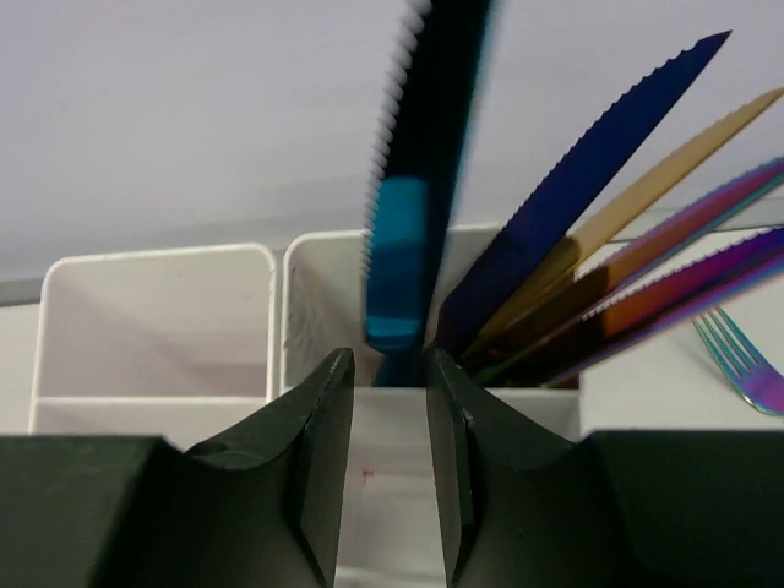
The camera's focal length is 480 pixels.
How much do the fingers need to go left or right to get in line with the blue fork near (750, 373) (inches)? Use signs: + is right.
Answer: +7.1
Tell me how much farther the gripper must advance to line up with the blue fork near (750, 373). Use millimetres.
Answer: 45
